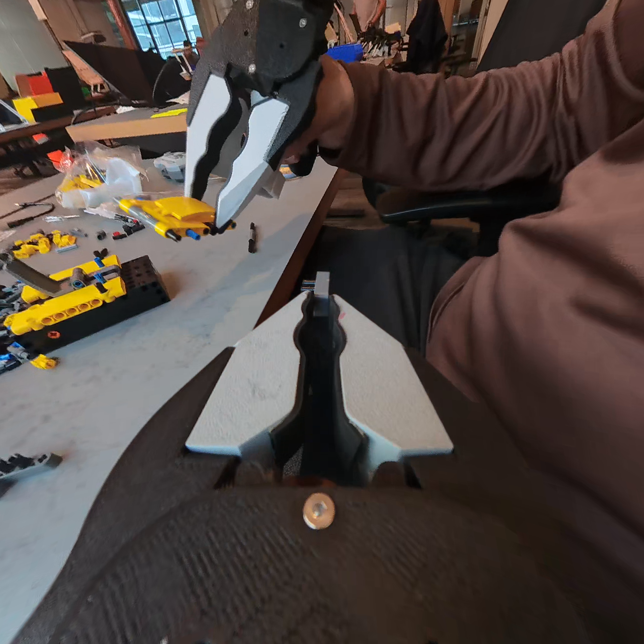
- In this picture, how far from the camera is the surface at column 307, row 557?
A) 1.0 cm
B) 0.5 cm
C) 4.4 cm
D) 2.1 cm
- C
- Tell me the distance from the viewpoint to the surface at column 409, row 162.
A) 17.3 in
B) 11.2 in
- B
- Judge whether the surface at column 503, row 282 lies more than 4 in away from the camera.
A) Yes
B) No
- A
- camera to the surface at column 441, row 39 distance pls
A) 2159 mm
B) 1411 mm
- A
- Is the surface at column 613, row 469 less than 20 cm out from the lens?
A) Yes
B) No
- A
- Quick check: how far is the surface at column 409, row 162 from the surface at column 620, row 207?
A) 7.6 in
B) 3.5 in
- A
